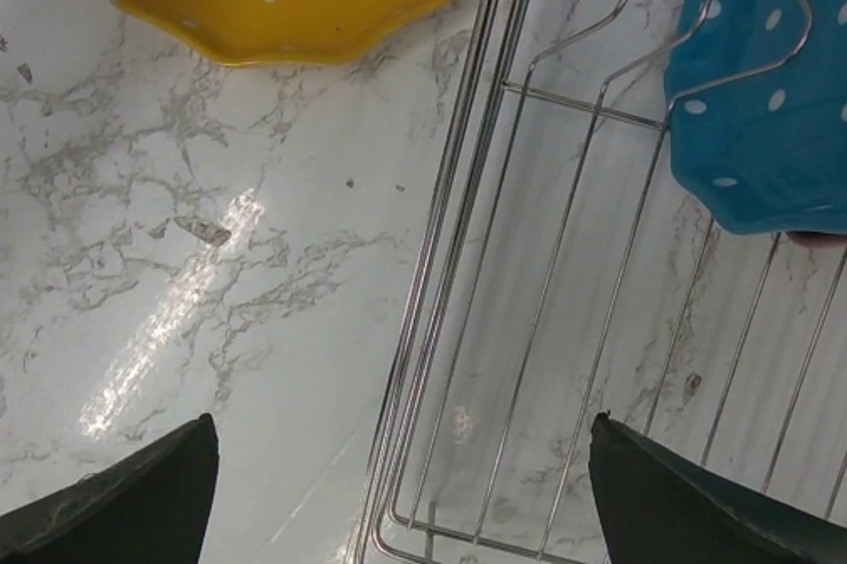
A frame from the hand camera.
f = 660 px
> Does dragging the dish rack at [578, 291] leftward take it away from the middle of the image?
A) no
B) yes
A)
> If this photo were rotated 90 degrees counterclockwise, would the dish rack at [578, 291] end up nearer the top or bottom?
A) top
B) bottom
A)
